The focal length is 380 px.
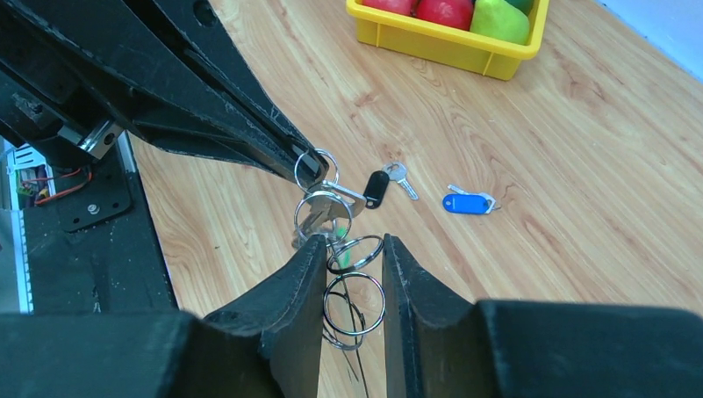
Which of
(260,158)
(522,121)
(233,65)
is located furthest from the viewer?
(522,121)

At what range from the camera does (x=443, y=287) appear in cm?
9.3

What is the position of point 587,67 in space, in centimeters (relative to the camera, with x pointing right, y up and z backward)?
(32.8, 18.3, -51.8)

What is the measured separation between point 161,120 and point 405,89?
38.4cm

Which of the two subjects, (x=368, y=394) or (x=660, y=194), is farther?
(x=660, y=194)

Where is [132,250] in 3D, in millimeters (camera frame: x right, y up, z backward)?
(-224, -53, -383)

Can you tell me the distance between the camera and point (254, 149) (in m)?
0.164

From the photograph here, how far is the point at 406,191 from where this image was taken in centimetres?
42.0

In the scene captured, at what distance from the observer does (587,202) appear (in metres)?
0.415

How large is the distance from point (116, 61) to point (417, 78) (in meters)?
0.438

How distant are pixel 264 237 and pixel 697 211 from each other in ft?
1.556

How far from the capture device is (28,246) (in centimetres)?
38.1

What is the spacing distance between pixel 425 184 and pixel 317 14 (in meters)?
0.324

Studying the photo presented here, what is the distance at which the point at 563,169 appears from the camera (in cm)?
43.6

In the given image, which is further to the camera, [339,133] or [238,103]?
[339,133]

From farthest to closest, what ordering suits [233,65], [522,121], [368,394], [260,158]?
[522,121] > [368,394] > [260,158] > [233,65]

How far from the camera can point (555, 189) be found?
0.423 meters

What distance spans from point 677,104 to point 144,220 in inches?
26.35

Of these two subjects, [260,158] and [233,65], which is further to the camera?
[260,158]

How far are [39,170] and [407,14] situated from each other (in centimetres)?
48.1

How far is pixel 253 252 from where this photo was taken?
1.264ft

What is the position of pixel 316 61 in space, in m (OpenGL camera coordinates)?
(-0.048, 0.188, -0.517)

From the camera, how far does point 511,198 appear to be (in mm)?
417
